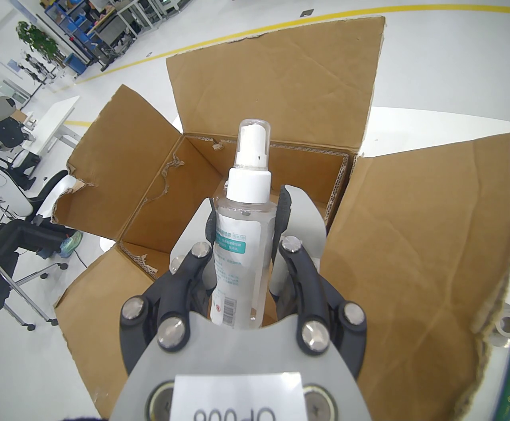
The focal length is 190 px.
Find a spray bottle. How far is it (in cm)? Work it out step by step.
Location: (245, 215)
Edges: (216, 220), (273, 226)
Apparent span = √((273 − 216)² + (226 − 220)²) = 57 px
True span ≈ 3.3 cm
Distance = focal length × true span ÷ apparent span = 190 × 3.3 ÷ 57 = 11.0 cm
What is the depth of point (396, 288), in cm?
12.4
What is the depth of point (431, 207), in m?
0.13
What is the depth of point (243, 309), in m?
0.12
